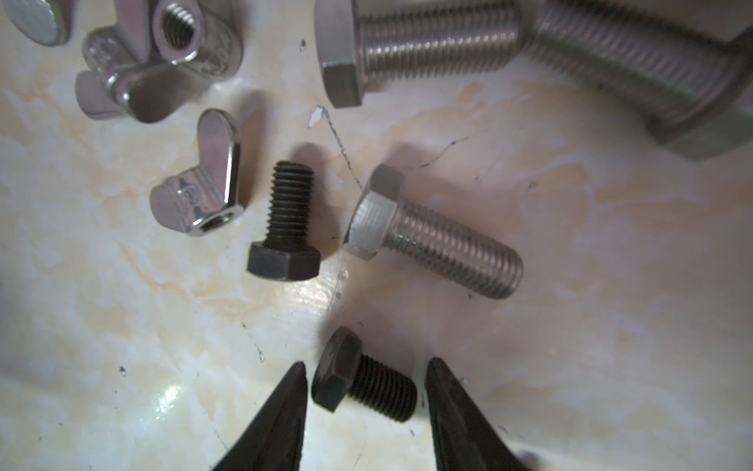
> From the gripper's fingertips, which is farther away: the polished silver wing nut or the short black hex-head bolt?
polished silver wing nut
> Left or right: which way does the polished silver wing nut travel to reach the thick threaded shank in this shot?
right
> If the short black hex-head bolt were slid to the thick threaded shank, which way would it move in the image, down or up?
up
